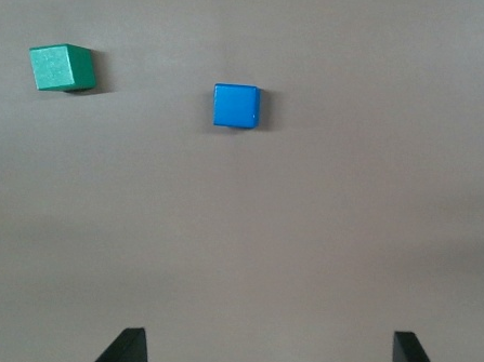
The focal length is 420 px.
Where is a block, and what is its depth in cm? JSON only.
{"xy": [62, 66], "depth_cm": 50.4}
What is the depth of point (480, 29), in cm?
51.2
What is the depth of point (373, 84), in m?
0.53
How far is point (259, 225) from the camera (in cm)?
57.3
